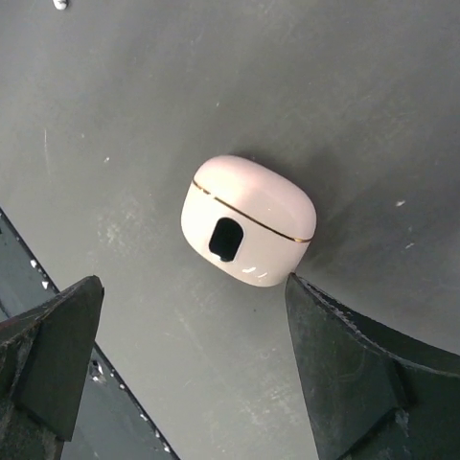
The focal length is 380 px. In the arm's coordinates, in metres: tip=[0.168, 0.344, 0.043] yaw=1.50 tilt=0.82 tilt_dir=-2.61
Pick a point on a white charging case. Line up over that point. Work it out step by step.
White charging case: pixel (248, 219)
Where the gripper would land: (229, 263)
Gap right in the picture ≈ 0.019 m
Gap up in the picture ≈ 0.027 m
Picture right, in the arm's axes = (cos(yaw), sin(yaw)) = (cos(1.50), sin(1.50)) = (0.071, 0.997)
Picture up, in the arm's axes = (-sin(yaw), cos(yaw)) = (-0.997, 0.071)
Move = gap right × picture right + gap up × picture up = 0.019 × (0.071, 0.997) + 0.027 × (-0.997, 0.071) = (-0.026, 0.021) m
Target = tip + move = (0.168, 0.344) + (-0.026, 0.021) = (0.142, 0.365) m
Length of the move = √((-0.026)² + 0.021²) = 0.033 m
Already lined up (within 0.02 m)? 0.033 ≥ 0.02, so no
